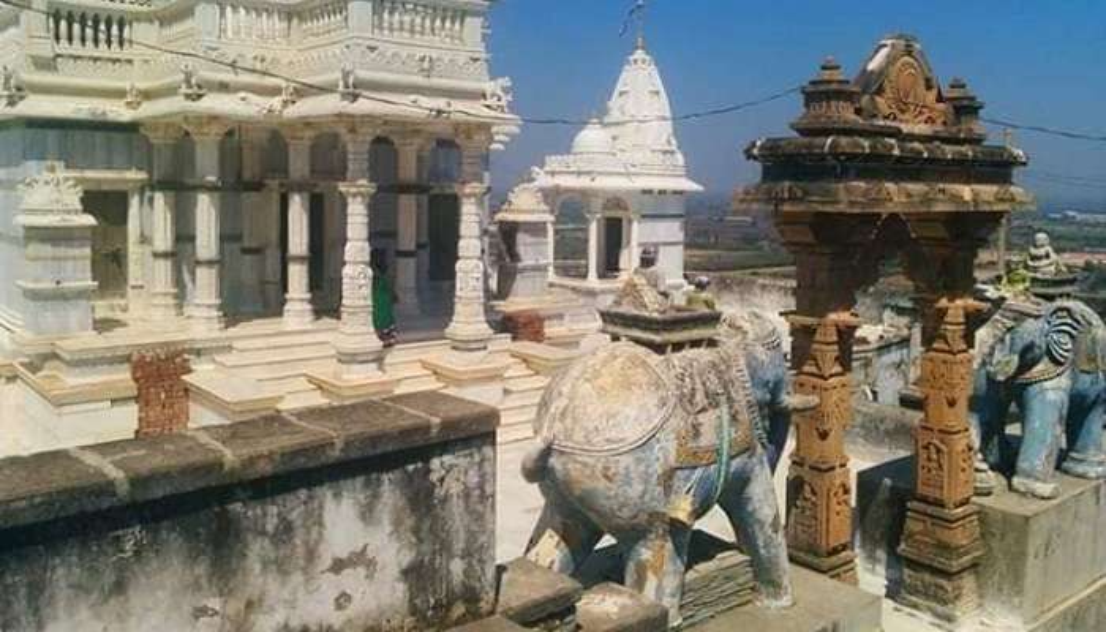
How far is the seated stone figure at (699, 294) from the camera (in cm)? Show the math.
Edge pixels: (701, 275), (701, 308)
Real span ≈ 19.3 cm
Span in the image = 308 - 275 = 33 px
Focal length ≈ 1040 px
Distance from the camera = focal length * real span / span in the image = 1040 * 19.3 / 33 = 608.2 cm
